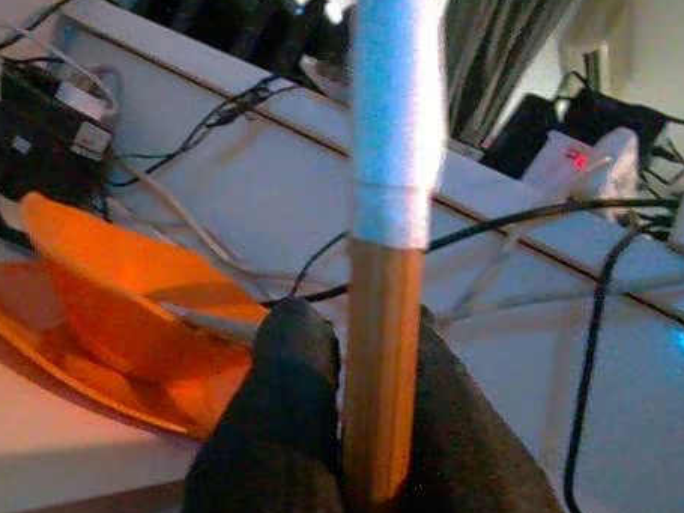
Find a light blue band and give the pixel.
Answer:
(391, 116)

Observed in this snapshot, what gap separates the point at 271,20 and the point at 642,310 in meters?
0.50

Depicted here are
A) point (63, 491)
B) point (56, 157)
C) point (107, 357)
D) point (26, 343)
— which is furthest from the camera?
point (56, 157)

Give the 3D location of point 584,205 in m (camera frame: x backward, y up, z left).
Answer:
(-0.443, 0.036, -0.172)

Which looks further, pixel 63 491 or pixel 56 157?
pixel 56 157

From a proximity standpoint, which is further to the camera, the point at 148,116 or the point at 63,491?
the point at 148,116

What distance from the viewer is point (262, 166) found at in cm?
58.6

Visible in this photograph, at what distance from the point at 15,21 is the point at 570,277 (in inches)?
27.04

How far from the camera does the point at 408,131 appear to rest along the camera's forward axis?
0.206ft

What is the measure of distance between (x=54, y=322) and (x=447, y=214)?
11.97 inches

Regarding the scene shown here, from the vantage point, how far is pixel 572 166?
1.679 ft

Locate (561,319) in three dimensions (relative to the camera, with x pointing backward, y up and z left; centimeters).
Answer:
(-44.4, -4.6, -15.8)

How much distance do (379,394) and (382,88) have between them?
0.03 metres

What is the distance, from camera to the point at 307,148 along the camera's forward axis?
0.57 meters

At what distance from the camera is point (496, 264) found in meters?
0.47

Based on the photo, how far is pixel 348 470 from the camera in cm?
6.3

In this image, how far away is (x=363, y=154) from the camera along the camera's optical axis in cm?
6.4

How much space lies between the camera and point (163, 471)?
27.9 cm
